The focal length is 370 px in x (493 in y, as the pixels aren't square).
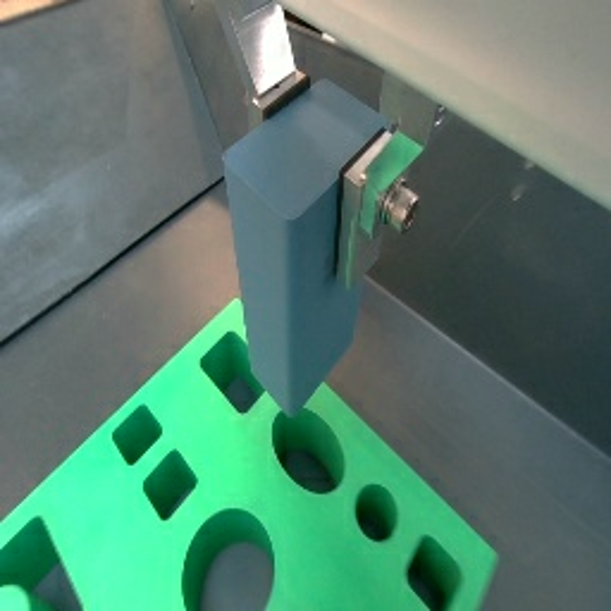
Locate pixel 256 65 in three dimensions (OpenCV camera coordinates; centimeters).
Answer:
(-1.3, -5.7, 11.8)

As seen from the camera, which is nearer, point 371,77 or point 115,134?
point 371,77

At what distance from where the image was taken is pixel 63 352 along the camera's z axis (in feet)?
1.151

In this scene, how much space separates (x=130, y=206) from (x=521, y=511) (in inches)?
17.20

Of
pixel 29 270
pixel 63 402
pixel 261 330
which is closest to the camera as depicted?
pixel 261 330

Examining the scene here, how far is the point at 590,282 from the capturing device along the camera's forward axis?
27.1 cm

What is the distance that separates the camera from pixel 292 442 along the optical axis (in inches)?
11.58

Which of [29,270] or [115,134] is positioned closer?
[29,270]

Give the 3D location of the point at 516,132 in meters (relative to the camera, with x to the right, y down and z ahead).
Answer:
(0.039, -0.023, 0.066)

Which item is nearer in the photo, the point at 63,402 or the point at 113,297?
the point at 63,402

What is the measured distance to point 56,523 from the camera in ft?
0.740

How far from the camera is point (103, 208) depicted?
40.8 centimetres

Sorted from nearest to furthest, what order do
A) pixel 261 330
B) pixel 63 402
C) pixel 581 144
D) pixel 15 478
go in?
pixel 581 144, pixel 261 330, pixel 15 478, pixel 63 402

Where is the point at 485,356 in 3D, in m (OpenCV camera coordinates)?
(0.173, 0.036, 0.343)

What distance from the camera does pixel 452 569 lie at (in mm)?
219

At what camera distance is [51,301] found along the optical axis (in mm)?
375

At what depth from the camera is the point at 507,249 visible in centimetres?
30.3

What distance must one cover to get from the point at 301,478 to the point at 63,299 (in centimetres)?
28.5

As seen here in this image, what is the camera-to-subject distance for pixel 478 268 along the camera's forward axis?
323 mm

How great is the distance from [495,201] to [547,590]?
0.703ft

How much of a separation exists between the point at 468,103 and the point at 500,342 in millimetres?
303

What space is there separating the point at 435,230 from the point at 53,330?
0.373 meters

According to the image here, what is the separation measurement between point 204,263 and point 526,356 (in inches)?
12.69
